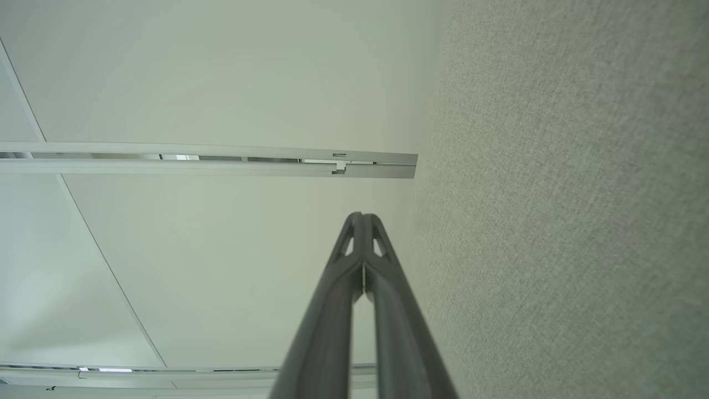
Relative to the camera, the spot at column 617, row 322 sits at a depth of thirteen centimetres.
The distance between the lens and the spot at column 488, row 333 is twenty-three centimetres.
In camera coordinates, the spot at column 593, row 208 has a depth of fourteen centimetres.
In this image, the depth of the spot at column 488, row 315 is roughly twenty-three centimetres.
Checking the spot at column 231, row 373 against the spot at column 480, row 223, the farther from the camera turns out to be the spot at column 231, row 373.
